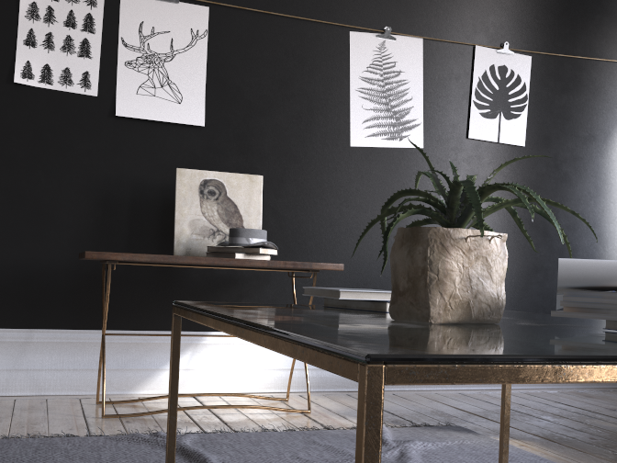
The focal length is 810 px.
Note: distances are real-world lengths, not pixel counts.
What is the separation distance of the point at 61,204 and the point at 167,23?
110 centimetres

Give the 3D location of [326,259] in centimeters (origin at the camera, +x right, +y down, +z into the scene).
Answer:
(10, 16, 463)

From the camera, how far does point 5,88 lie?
4159mm

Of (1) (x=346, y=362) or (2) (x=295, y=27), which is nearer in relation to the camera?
(1) (x=346, y=362)

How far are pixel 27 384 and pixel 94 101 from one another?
1457 mm

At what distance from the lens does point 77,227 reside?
423 cm

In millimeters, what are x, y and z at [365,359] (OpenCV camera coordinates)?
(65, 145, 913)

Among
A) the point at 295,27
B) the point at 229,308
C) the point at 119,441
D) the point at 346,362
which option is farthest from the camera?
the point at 295,27

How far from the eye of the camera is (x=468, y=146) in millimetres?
4937

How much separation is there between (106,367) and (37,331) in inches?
15.1

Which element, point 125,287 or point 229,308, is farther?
point 125,287

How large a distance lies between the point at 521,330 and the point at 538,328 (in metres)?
0.10

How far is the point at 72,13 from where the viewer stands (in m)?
4.26

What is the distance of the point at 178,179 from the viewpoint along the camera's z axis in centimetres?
410

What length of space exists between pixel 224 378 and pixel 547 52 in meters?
2.85

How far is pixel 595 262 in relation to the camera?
60.0 inches

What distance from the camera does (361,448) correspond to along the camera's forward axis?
2.98 ft

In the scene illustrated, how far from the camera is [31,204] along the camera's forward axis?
417 centimetres

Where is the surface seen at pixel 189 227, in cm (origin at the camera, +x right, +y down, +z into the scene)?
(-59, -2, 409)

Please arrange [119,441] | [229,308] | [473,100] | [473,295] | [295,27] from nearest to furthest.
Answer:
[473,295], [229,308], [119,441], [295,27], [473,100]

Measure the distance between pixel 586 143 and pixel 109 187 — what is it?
2986 mm

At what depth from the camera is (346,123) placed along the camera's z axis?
15.4 feet
